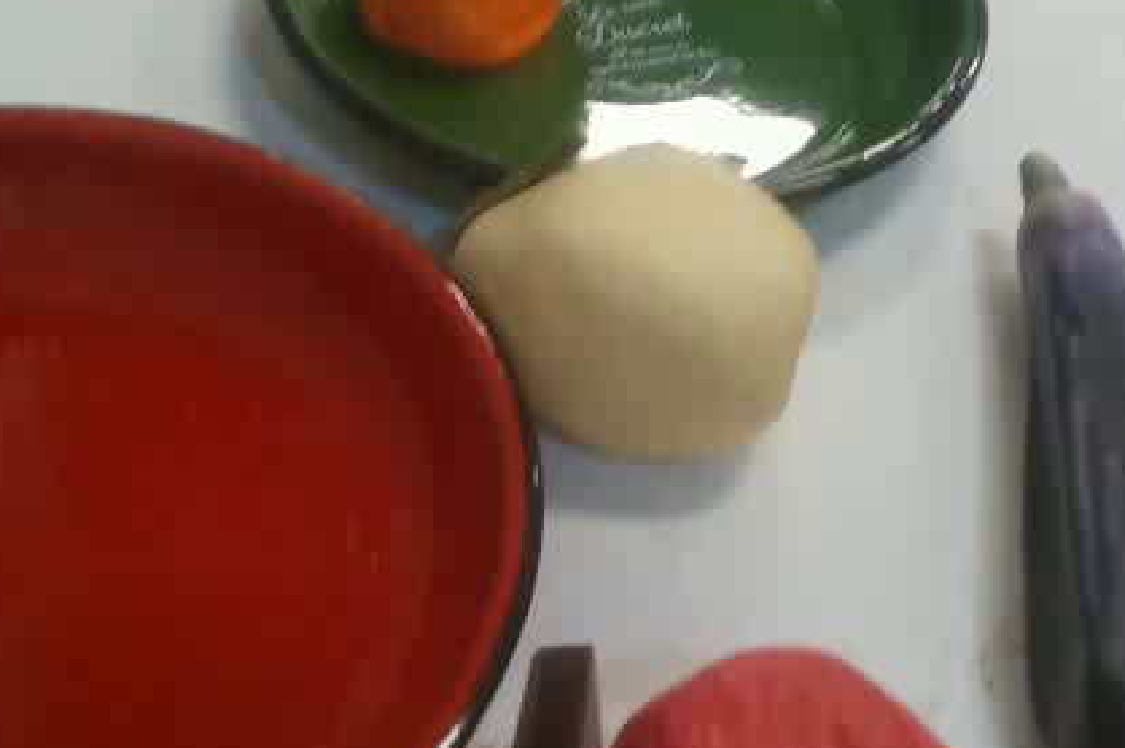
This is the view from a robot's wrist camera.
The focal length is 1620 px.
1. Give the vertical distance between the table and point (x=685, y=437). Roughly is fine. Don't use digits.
Twenty-six millimetres
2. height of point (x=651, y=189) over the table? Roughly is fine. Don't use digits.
Sixty-three millimetres
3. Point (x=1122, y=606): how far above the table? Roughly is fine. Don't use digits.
Thirty-seven millimetres
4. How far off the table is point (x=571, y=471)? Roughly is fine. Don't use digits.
Zero millimetres
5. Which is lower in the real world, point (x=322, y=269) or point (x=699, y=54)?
Point (x=699, y=54)
